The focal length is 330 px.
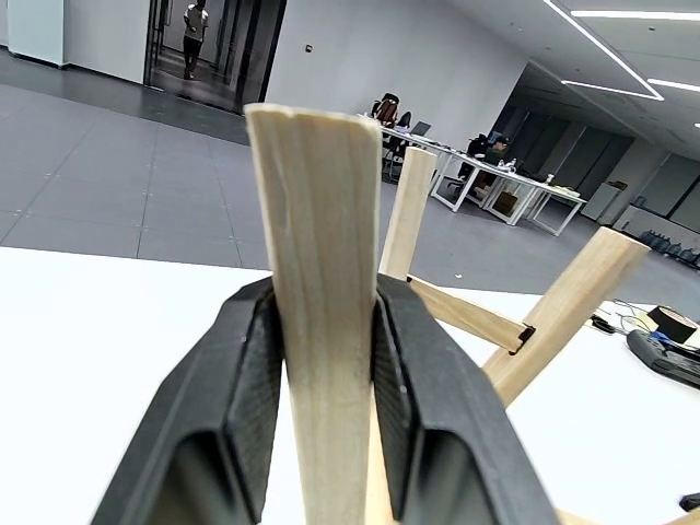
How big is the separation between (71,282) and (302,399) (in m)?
0.373

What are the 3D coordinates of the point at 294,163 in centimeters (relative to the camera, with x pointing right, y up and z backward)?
(-1.0, 2.2, -6.5)

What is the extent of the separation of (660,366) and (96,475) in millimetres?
914

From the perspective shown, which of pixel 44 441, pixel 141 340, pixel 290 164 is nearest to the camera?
pixel 290 164

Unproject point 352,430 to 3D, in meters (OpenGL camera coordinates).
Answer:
(0.002, -0.042, -0.091)

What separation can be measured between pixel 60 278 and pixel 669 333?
1.152 meters

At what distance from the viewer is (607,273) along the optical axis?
0.195 meters

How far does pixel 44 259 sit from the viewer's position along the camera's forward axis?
0.355m

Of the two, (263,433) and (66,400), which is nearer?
(263,433)

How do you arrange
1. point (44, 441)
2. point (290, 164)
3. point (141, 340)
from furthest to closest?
point (141, 340), point (44, 441), point (290, 164)

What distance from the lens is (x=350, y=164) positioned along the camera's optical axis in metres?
0.066

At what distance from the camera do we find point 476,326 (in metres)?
0.224

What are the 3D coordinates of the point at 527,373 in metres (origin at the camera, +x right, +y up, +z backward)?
(0.122, -0.066, -0.223)

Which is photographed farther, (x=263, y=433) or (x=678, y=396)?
(x=678, y=396)

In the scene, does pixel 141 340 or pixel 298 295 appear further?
pixel 141 340

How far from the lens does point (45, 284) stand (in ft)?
1.075

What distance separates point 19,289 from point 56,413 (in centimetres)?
15.7

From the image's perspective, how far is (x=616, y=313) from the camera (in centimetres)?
92.2

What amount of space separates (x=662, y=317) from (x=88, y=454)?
1105 mm

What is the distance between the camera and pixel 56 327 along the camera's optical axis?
0.293 m

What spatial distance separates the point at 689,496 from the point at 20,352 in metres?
0.693

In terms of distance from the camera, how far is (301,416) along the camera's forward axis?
0.091 metres

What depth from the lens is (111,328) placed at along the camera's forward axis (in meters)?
0.311
